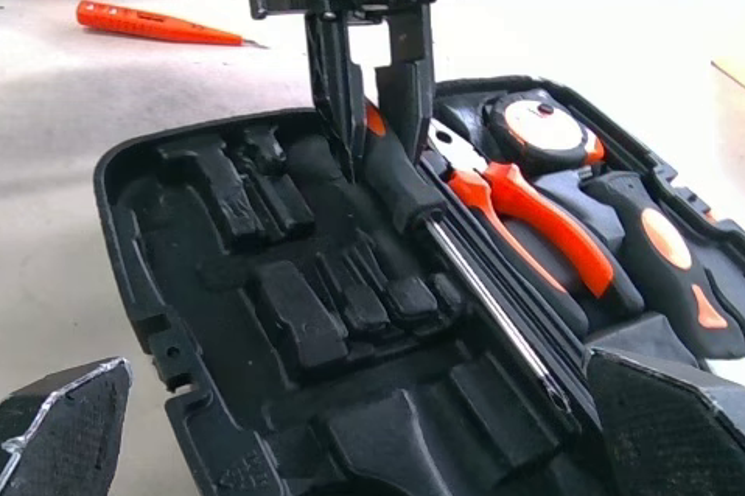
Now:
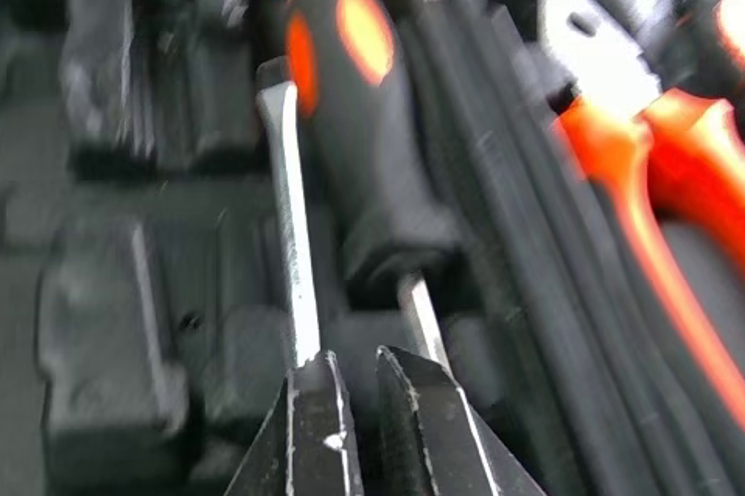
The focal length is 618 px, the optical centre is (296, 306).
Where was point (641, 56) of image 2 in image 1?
[474, 149]
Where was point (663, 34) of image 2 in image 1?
[480, 136]
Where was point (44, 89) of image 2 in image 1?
[191, 212]
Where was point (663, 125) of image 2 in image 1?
[491, 178]
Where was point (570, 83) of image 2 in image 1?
[445, 166]
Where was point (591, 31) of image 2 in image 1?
[449, 140]
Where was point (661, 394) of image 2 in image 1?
[522, 282]
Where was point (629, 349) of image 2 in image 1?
[505, 269]
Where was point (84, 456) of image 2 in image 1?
[310, 355]
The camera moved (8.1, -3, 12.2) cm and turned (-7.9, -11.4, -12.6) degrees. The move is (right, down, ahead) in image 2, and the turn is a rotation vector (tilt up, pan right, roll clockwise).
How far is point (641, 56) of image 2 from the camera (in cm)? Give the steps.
In image 1: (474, 149)
Lens distortion: small
Corrected for the turn = (474, 149) rotated by (7.9, 11.4, 12.6) degrees = (674, 100)
Shift in y = 100 − 56 = 44 px
Pixels from centre = 100 − 306 = -206 px
Depth = (focal length × move down − pixels from centre × move ahead) / shift = (618 × (-3) − (-206) × 12.2) / 44 = (-1854 − (-2513.2)) / 44 = 659.2 / 44 = 15.0 cm
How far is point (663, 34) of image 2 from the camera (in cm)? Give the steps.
In image 1: (480, 136)
Lens distortion: small
Corrected for the turn = (480, 136) rotated by (7.9, 11.4, 12.6) degrees = (686, 86)
Shift in y = 86 − 34 = 52 px
Pixels from centre = 86 − 306 = -220 px
Depth = (focal length × move down − pixels from centre × move ahead) / shift = (618 × (-3) − (-220) × 12.2) / 52 = (-1854 − (-2684)) / 52 = 830 / 52 = 16.0 cm
